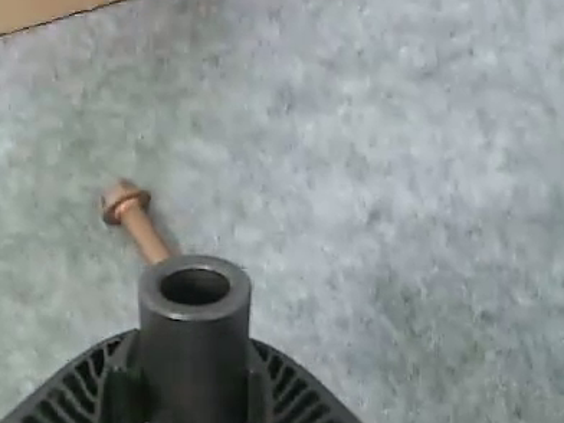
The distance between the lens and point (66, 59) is 29.7 cm.
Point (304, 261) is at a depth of 24.2 cm.
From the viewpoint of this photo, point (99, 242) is 25.2 cm away.
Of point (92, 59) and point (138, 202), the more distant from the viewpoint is point (92, 59).
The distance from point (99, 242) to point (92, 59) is 9.4 cm.
